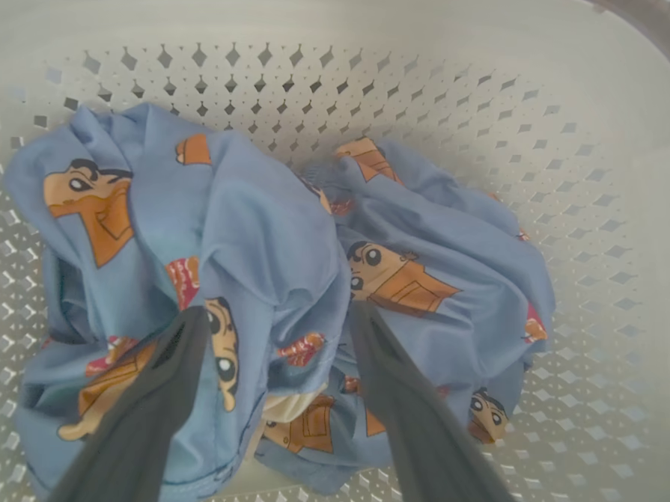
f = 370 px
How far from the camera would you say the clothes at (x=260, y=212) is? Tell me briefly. The clothes at (x=260, y=212) is at a depth of 12.0 centimeters.
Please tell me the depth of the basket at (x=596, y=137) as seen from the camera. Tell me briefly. The distance between the lens and the basket at (x=596, y=137) is 17.0 centimeters.
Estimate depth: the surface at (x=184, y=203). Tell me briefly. The surface at (x=184, y=203) lies at roughly 11.9 centimeters from the camera.
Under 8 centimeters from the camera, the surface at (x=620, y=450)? nope
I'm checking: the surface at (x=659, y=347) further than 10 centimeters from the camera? yep
